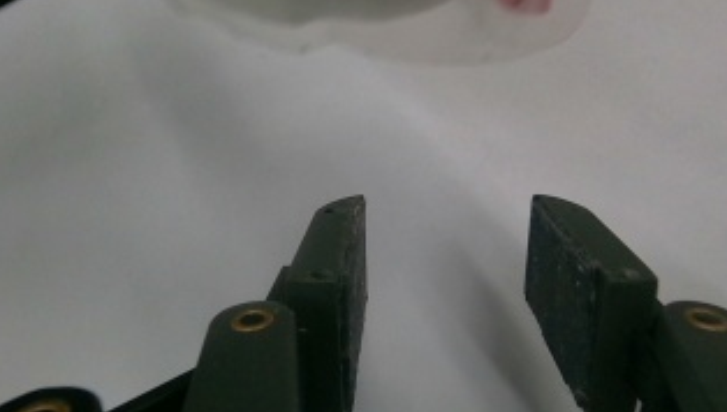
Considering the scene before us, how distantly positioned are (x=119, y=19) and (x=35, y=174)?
0.341 ft

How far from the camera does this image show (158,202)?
201 mm

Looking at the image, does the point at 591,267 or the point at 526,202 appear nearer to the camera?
the point at 591,267

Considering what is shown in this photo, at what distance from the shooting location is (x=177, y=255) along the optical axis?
0.602 feet

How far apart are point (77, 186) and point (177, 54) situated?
3.09 inches

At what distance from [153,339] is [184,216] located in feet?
0.152

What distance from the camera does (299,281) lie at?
0.075 meters

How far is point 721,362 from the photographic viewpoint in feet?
0.182

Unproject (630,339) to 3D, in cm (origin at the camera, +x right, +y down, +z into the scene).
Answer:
(3.8, 1.9, 6.8)

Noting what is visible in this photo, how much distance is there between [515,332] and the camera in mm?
130

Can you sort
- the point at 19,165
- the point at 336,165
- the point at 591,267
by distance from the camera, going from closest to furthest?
the point at 591,267
the point at 336,165
the point at 19,165

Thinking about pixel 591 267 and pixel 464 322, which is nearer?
pixel 591 267

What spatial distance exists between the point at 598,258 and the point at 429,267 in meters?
0.079

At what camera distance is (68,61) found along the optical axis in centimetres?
28.2

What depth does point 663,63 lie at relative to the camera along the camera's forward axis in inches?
6.36

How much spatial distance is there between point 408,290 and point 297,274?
2.98 inches

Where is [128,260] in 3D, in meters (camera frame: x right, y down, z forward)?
(-0.084, 0.020, 0.190)

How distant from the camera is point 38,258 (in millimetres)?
206

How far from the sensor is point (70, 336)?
17.9 cm

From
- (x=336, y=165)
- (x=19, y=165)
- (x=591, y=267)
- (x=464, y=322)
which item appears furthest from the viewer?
(x=19, y=165)

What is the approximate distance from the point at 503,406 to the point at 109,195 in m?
0.173

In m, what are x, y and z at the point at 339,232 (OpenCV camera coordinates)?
(-0.004, 0.005, 0.093)
